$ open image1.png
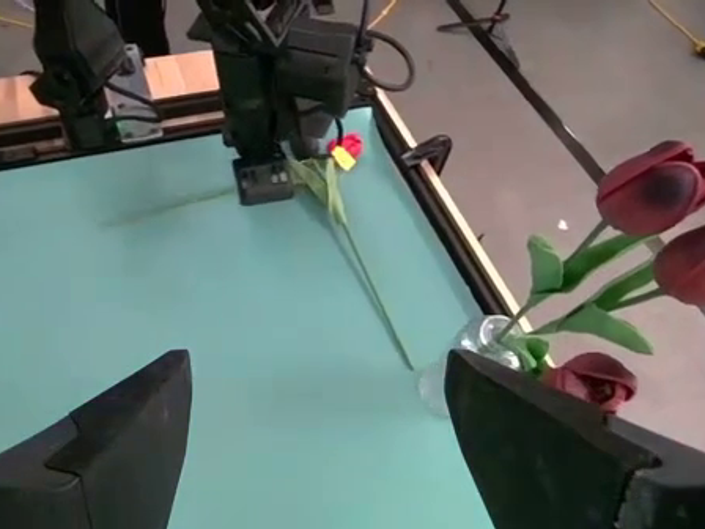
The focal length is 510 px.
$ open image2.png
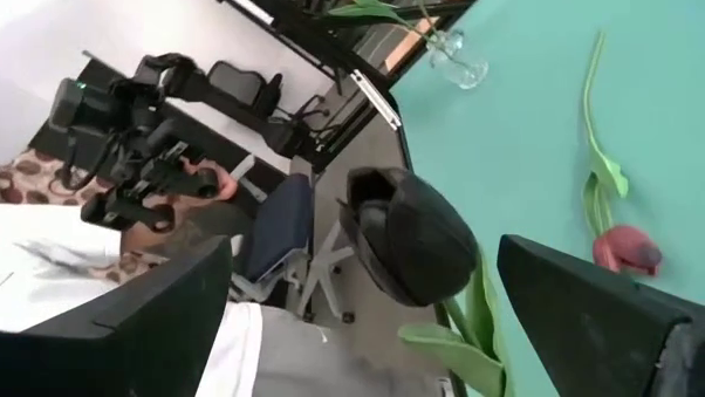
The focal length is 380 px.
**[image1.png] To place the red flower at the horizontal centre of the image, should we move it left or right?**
Left.

